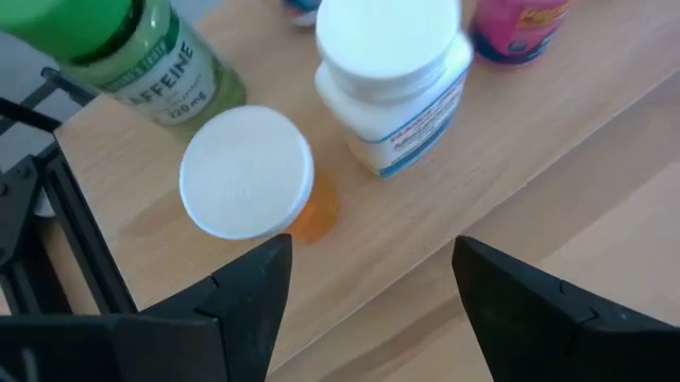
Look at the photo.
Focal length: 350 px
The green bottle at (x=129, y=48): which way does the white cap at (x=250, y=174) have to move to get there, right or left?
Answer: Left.
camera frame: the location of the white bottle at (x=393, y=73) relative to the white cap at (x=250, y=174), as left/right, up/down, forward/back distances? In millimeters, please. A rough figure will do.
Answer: Right 41 millimeters; up 25 millimeters; back 17 millimeters.
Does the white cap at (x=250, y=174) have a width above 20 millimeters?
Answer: Yes.
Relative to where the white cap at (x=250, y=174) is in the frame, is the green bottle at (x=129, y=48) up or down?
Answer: Up.
